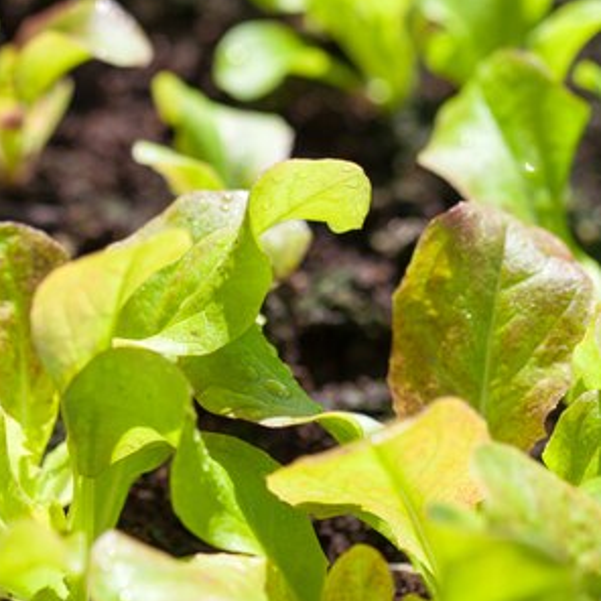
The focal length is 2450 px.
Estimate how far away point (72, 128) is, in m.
0.610
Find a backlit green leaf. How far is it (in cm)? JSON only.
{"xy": [488, 321], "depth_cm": 43.4}
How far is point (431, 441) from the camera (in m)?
0.387
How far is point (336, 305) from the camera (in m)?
0.536
